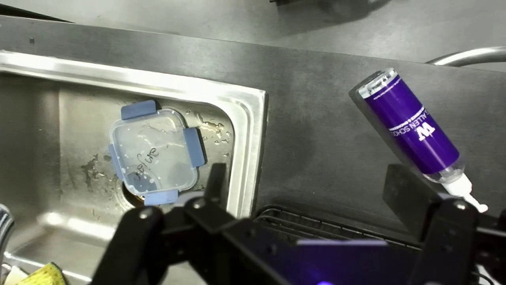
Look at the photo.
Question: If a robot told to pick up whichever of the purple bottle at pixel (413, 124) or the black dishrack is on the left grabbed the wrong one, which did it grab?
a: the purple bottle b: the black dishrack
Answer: a

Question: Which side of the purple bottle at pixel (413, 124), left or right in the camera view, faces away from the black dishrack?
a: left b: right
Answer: b

